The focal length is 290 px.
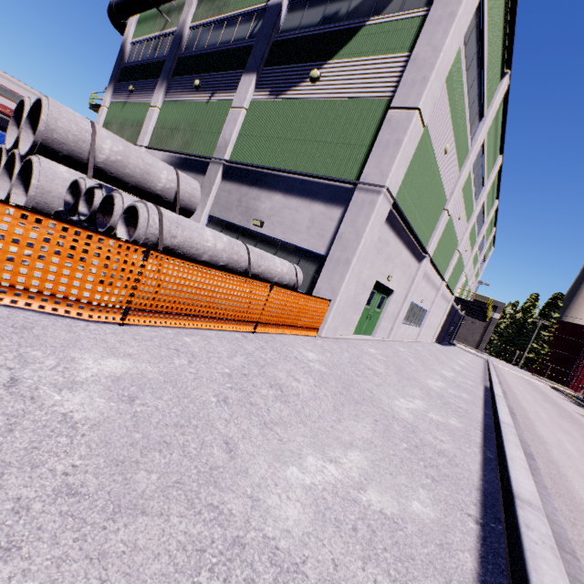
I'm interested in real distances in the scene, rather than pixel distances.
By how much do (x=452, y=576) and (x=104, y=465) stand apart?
329 cm

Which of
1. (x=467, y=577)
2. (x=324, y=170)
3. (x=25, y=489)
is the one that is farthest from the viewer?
(x=324, y=170)

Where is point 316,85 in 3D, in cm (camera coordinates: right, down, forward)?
(94, -805, 1138)

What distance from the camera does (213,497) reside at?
251cm

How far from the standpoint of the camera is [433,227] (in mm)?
15375

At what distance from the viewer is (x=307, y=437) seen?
3.99 metres

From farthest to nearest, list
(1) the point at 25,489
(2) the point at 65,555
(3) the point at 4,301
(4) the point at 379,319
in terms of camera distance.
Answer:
(4) the point at 379,319 > (3) the point at 4,301 > (1) the point at 25,489 > (2) the point at 65,555

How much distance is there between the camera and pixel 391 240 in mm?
11516

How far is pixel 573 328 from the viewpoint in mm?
56594

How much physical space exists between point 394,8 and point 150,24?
19.3 meters

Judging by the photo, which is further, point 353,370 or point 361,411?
point 353,370

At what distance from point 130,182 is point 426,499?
1215cm

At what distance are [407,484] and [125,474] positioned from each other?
347 centimetres

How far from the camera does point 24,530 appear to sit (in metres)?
1.78

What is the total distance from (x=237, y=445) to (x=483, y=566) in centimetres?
283

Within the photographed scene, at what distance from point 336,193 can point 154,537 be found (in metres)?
9.91

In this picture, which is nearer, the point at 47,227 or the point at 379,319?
the point at 47,227

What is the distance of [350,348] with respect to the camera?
387 inches

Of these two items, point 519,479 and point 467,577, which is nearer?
point 467,577

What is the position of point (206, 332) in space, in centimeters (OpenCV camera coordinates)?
(-164, 78, 560)

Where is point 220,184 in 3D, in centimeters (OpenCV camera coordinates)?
(-335, -501, 1366)

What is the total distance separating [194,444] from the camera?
2912 millimetres

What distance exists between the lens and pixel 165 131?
17125mm
